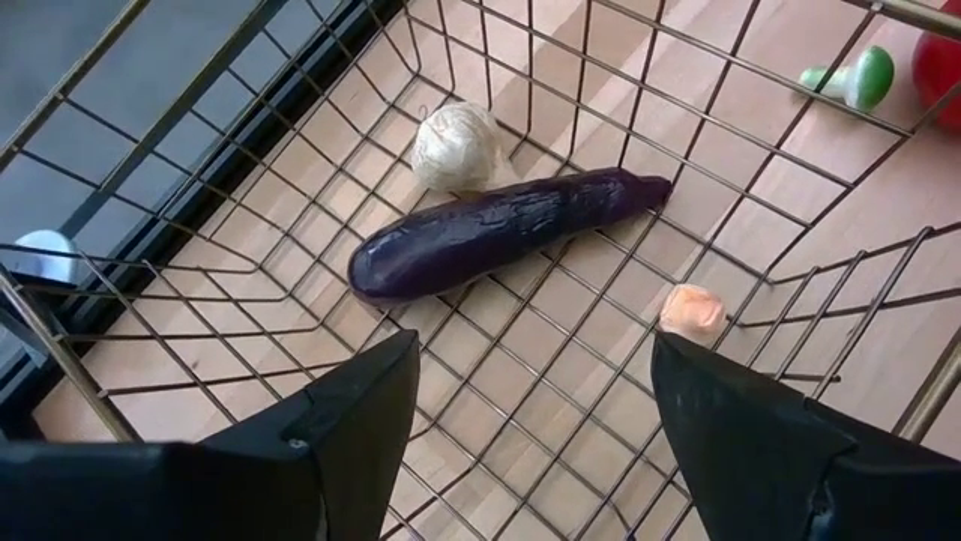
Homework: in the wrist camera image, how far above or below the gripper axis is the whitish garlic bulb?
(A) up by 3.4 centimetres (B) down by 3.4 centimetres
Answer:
A
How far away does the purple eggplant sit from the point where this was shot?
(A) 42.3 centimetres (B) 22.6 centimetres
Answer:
B
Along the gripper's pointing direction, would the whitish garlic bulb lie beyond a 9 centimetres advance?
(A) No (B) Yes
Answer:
B
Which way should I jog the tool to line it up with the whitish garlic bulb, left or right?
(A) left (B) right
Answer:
A
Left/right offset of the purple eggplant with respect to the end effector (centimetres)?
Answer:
left by 0.2 centimetres
